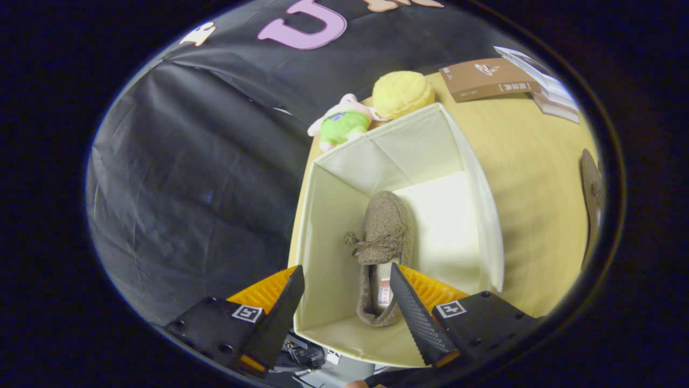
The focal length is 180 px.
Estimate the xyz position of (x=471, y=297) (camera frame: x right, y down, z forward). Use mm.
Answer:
(69, 62, 66)

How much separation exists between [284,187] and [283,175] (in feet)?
0.213

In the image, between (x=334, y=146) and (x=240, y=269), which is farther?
(x=240, y=269)

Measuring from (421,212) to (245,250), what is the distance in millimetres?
728

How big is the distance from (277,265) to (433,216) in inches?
31.12

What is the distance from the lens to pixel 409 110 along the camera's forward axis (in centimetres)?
31.8

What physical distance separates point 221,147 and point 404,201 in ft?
2.331

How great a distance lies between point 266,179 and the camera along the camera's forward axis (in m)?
0.732

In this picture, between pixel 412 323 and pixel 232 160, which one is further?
pixel 232 160

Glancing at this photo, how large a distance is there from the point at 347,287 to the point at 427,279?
0.149 meters

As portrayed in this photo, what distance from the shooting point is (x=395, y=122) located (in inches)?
6.28

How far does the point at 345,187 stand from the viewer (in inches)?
11.01

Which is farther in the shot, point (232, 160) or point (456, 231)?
point (232, 160)

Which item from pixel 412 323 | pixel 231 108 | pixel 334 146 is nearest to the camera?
pixel 412 323

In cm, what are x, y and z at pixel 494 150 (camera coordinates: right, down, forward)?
(25.9, -10.3, 21.9)

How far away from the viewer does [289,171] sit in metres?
0.811

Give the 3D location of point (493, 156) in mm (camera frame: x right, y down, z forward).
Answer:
(251, -87, 218)

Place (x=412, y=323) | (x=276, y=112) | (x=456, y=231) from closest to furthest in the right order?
1. (x=412, y=323)
2. (x=456, y=231)
3. (x=276, y=112)

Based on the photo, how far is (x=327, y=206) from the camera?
0.782 feet

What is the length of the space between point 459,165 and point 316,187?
21.1cm

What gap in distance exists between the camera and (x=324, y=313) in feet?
0.594

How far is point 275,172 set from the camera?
761mm

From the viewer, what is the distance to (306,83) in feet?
1.877
